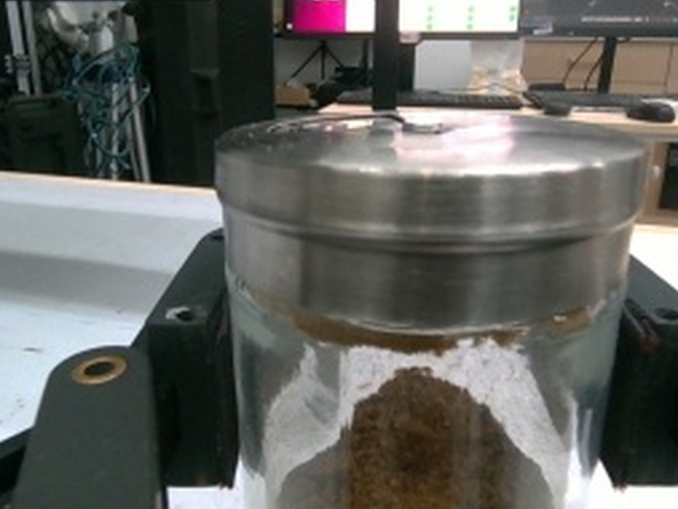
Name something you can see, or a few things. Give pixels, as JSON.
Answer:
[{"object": "steel-lidded glass spice jar", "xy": [430, 354]}]

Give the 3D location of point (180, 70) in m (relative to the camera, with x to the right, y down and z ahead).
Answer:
(-0.655, -0.763, 2.392)

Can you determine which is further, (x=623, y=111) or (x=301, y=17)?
(x=301, y=17)

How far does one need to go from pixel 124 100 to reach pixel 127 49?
214 millimetres

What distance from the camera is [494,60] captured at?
58.42 inches

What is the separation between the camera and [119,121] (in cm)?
231.2

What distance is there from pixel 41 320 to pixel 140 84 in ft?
7.785

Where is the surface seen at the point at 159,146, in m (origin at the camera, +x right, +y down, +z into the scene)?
(-0.781, -0.474, 2.528)

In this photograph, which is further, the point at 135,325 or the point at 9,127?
the point at 9,127

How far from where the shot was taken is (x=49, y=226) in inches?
14.27

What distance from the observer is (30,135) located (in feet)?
6.221

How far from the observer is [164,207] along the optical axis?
0.403 m

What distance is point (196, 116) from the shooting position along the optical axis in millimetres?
2469

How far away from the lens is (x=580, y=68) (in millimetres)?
1953

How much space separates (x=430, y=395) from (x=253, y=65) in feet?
0.382

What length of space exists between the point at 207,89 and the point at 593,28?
64.03 inches

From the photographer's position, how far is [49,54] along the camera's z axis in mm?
2481

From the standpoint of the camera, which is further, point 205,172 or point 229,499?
point 205,172
